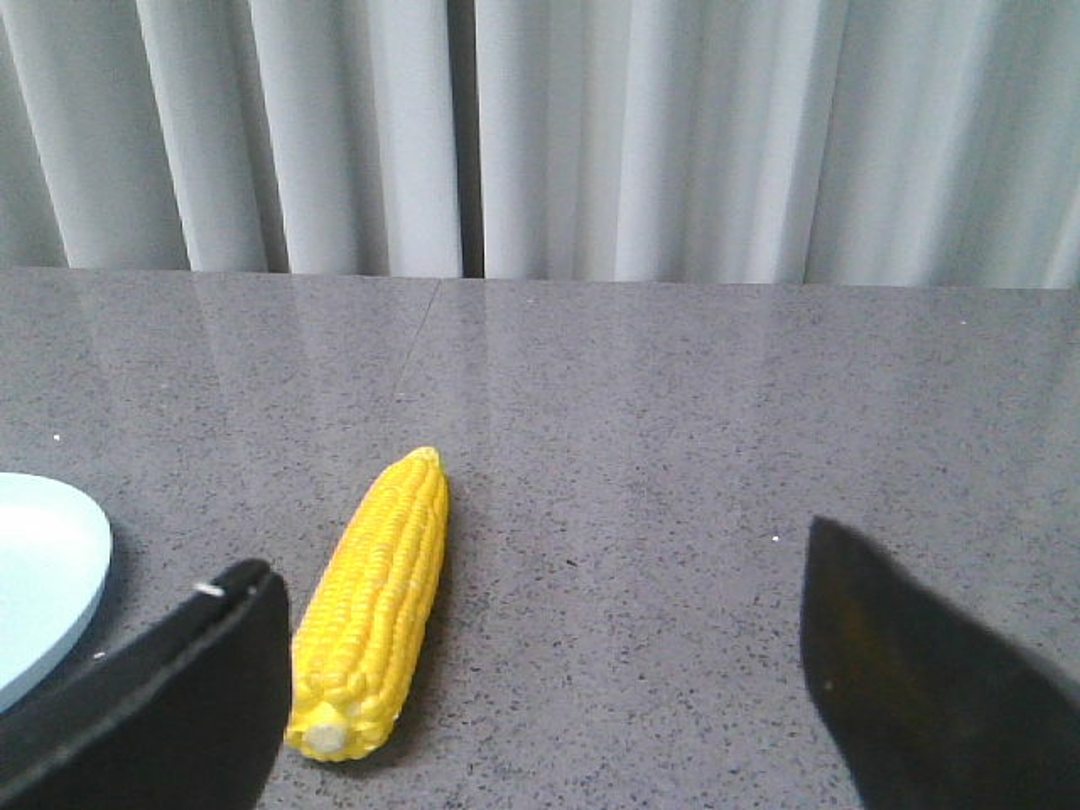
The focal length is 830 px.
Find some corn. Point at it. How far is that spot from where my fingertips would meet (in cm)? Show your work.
Where the fingertips would meet: at (555, 613), depth: about 11.7 cm
Corn: at (358, 640), depth: about 30.4 cm
Ahead = object depth - fingertip depth = 30.4 - 11.7 = 18.7 cm
Right of the fingertips: about -6.7 cm
Down from the fingertips: about 6.1 cm
Straight-line distance = sqrt(ahead^2 + right^2 + down^2) = sqrt(18.7^2 + (-6.7)^2 + 6.1^2) = 20.8 cm
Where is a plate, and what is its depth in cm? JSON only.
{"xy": [54, 530], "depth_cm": 41.9}
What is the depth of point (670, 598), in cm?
39.0
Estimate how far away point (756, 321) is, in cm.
65.3
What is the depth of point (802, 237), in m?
0.708
